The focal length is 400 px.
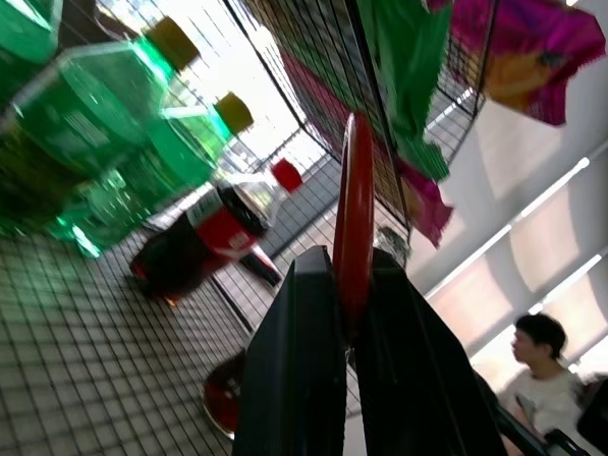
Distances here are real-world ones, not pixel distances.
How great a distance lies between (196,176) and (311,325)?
0.232 meters

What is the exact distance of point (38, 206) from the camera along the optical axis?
9.17 inches

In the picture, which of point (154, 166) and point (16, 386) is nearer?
point (16, 386)

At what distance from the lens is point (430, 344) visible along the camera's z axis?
0.218 feet

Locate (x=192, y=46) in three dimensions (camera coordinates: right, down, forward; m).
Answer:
(-0.067, -0.110, 0.241)

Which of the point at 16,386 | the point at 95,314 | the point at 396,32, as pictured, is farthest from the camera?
the point at 95,314

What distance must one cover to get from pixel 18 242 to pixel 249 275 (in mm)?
400

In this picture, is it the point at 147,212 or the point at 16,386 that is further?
the point at 147,212

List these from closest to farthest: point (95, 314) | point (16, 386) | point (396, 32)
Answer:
point (396, 32), point (16, 386), point (95, 314)

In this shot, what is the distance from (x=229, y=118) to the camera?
0.274 m

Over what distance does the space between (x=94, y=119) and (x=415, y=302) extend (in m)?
0.204

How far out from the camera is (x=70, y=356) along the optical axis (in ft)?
0.702

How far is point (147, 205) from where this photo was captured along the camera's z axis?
0.915ft

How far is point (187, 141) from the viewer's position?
0.269 metres

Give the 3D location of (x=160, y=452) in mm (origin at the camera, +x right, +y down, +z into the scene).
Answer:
(-78, 123, 218)

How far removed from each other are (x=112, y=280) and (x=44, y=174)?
0.365ft

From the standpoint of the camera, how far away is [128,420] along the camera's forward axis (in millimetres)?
215

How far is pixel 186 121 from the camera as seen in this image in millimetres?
269

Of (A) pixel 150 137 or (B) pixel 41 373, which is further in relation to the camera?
(A) pixel 150 137

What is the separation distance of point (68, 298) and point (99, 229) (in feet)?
0.190

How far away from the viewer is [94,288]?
0.908 ft

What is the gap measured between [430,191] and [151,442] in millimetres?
232

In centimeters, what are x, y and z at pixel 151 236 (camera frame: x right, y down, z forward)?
(-12.6, 0.7, 33.0)
